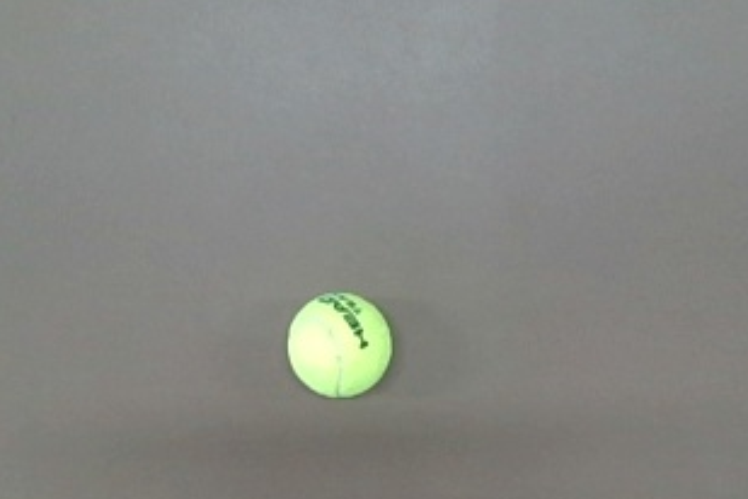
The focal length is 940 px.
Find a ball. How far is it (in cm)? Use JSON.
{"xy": [342, 340], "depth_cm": 57.9}
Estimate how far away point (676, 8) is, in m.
0.59
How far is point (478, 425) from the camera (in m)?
0.64
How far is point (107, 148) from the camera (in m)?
0.61
